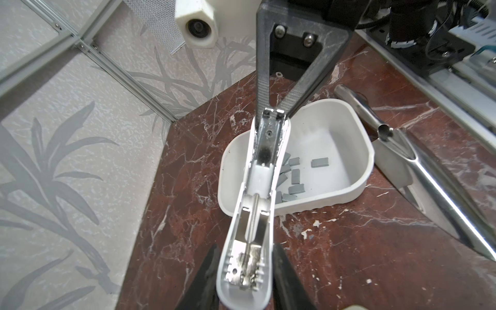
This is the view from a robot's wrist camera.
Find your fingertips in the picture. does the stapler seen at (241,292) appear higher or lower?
Lower.
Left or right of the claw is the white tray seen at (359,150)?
Right.
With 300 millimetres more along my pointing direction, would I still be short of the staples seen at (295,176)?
No.
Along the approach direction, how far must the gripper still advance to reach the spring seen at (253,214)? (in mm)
13 millimetres.
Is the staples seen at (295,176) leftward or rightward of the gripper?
Right.
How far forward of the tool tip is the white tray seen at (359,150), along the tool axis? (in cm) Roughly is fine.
16 centimetres.
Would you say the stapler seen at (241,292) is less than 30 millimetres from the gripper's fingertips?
Yes.
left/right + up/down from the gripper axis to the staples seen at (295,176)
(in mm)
Right: 92 millimetres, then down: 90 millimetres.
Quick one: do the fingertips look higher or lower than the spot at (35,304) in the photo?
Higher.
